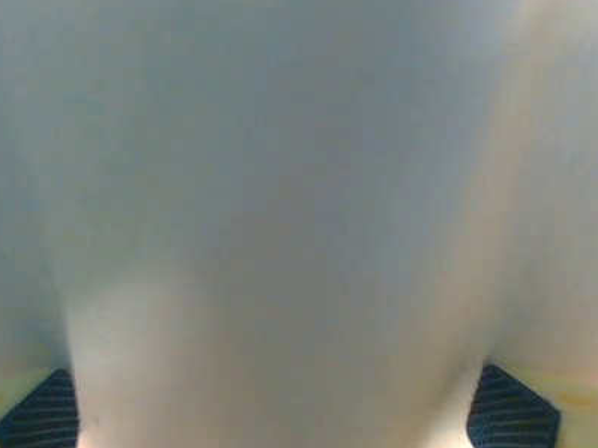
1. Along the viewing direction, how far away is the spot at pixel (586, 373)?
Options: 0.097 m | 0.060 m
0.097 m
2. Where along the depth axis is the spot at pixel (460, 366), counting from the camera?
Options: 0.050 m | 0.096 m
0.096 m
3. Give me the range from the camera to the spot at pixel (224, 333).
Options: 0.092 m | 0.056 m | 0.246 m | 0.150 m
0.092 m
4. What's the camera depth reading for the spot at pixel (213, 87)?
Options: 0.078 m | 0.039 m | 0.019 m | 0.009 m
0.078 m
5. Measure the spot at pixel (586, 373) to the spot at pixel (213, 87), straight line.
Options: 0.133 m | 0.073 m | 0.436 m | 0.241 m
0.073 m
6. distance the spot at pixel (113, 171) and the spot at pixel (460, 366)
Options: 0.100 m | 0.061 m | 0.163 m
0.061 m
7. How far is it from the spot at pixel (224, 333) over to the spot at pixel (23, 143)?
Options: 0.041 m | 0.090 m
0.041 m
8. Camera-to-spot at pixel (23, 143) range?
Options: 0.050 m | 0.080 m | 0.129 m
0.080 m
